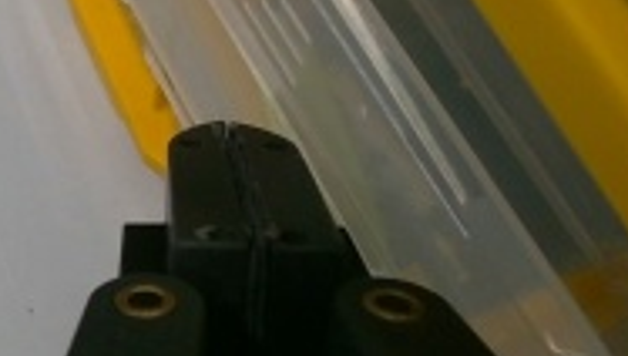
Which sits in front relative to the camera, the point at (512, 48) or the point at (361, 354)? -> It looks like the point at (361, 354) is nearer.
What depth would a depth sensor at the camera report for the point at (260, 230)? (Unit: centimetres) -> Roughly 8.5 centimeters from the viewpoint.
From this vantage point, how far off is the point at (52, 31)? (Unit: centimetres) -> About 29.2 centimeters from the camera.
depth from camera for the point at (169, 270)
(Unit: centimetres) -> 8.3 centimeters.
